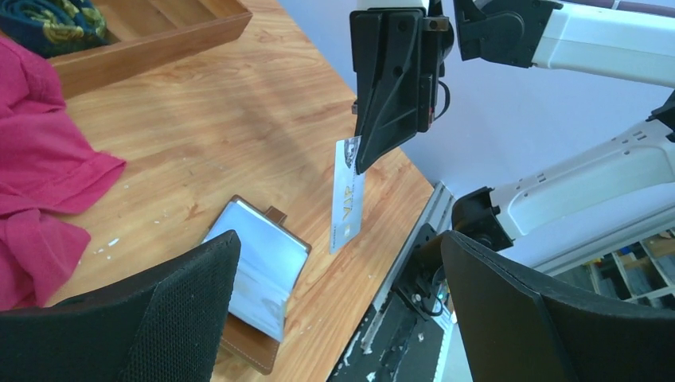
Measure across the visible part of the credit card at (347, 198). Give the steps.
Real size ≈ 8.3 cm
Edge pixels: (344, 244), (351, 138)
Size in the image = √((351 − 344)² + (244 − 138)²) = 106 px
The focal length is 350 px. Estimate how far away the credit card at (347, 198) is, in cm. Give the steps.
Distance from the camera = focal length × real size / size in the image = 350 × 8.3 / 106 = 27.4 cm
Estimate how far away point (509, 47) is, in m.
0.316
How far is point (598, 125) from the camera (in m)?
0.640
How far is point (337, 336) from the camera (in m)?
0.360
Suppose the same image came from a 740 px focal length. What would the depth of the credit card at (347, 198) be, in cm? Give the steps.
Distance from the camera = focal length × real size / size in the image = 740 × 8.3 / 106 = 57.9 cm
